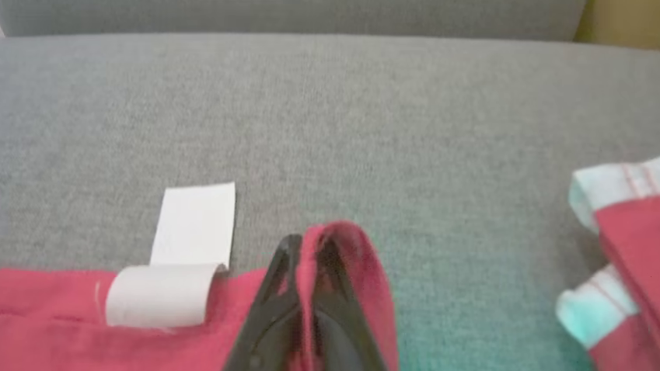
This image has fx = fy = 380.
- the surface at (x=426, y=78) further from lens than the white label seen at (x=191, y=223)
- yes
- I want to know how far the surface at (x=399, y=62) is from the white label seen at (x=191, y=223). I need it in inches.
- Estimated: 4.7 inches.
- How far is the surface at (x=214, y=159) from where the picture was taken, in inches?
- 5.5 inches, roughly.
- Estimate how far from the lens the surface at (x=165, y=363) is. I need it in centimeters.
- I'd estimate 9.7 centimeters.
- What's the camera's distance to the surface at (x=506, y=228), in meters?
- Somewhere near 0.128 meters.
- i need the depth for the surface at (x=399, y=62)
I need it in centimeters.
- Looks like 18.4 centimeters.
